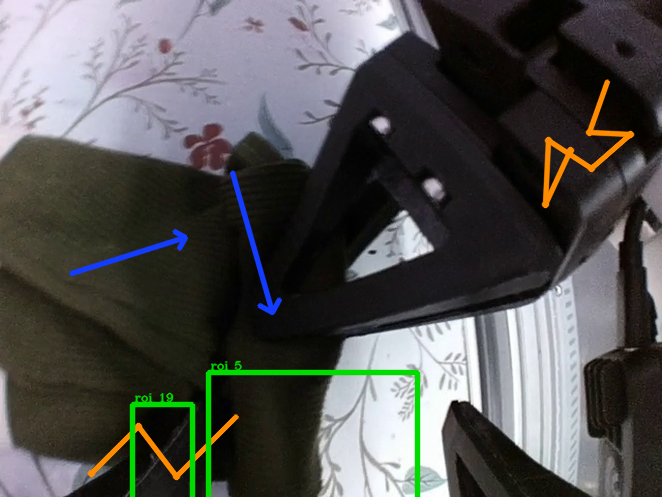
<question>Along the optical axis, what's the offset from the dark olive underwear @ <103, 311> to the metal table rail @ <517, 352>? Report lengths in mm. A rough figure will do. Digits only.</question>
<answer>113</answer>
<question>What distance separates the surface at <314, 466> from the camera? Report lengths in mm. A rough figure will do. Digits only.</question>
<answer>102</answer>
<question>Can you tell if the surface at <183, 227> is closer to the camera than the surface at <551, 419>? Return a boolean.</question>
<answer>true</answer>
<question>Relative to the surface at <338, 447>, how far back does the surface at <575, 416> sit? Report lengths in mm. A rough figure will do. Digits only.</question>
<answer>114</answer>
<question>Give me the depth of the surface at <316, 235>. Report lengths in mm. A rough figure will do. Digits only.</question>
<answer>94</answer>
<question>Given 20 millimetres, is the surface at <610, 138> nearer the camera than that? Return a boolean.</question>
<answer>false</answer>
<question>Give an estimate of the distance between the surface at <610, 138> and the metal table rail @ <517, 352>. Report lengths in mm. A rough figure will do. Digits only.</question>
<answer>199</answer>
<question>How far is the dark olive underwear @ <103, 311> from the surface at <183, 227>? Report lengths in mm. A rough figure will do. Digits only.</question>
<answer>35</answer>
